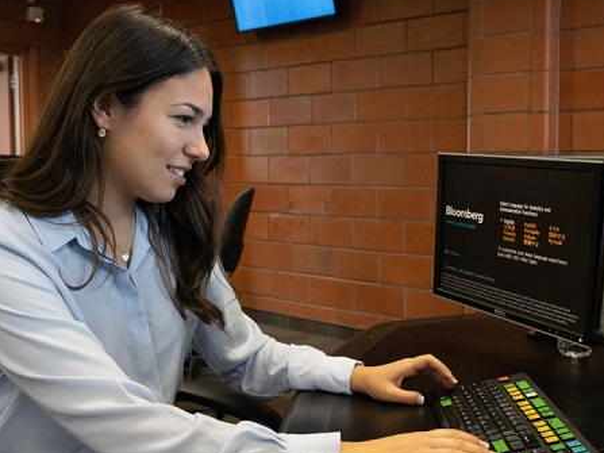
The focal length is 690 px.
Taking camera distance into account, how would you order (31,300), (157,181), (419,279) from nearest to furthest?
(31,300), (157,181), (419,279)

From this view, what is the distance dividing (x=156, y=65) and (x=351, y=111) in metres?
2.54

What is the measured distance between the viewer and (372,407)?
1.06 m

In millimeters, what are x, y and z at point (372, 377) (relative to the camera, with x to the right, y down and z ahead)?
(113, 242, 1097)

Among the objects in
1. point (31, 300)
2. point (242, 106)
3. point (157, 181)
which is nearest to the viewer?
point (31, 300)

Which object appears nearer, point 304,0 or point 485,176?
point 485,176

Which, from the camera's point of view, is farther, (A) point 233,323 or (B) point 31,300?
(A) point 233,323

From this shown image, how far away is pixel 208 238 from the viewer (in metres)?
1.33

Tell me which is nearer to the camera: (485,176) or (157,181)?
(157,181)

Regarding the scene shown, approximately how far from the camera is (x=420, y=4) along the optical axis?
3225mm

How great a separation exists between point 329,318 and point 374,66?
1364mm

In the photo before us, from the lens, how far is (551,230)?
4.02ft

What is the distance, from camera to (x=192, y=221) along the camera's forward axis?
1.31 metres

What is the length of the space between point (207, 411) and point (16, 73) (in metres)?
4.74

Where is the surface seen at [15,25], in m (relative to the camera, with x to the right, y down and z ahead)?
(-2.10, -1.48, 5.21)

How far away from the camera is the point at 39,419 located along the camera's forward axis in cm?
103

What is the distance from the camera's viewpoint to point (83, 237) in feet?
3.58

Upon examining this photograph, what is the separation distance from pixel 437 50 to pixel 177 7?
1989 millimetres

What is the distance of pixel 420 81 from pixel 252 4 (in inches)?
46.0

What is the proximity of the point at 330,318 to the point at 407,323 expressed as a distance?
2.29m

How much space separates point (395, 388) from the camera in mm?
1068

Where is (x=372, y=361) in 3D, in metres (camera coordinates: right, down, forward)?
(0.13, 0.24, 1.24)

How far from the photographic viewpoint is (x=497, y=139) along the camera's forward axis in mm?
2889
